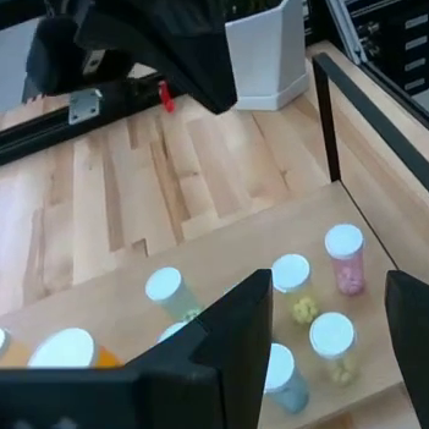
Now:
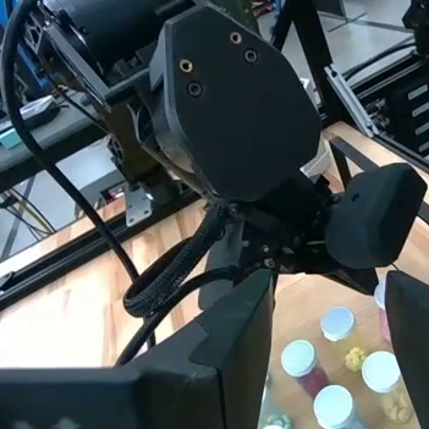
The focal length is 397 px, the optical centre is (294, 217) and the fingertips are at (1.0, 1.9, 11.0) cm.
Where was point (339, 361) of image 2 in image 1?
[286, 312]
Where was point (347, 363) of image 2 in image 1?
[295, 314]
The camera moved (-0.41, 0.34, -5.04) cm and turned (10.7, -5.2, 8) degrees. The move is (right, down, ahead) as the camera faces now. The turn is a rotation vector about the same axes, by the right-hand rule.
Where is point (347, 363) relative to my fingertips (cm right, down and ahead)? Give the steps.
In image 1: (295, 314)
Lens distortion: small
Corrected for the turn = (295, 314) rotated by (-10.7, 5.2, -8) degrees = (352, 394)
Disparity in y = 394 − 363 = 31 px
Pixels from centre = 394 − 217 = 177 px
Depth = (focal length × move down − pixels from centre × move ahead) ÷ disparity = (397 × 0.34 − 177 × (-5.04)) ÷ 31 = (134.98 − (-892.08)) ÷ 31 = 1027.06 ÷ 31 = 33.1 cm
Right of the camera = (x − centre x) × depth ÷ focal length = (347 − 294) × 33.1 ÷ 397 = 4.4 cm
Down from the camera = (y − centre y) × depth ÷ focal length = (363 − 217) × 33.1 ÷ 397 = 12.2 cm
Offset = (right, down, depth) − fingertips = (4.4, 12.2, 33.1) − (1.0, 1.9, 11.0) = (3.4, 10.3, 22.1) cm
Would the fingertips close on that exact spot? no
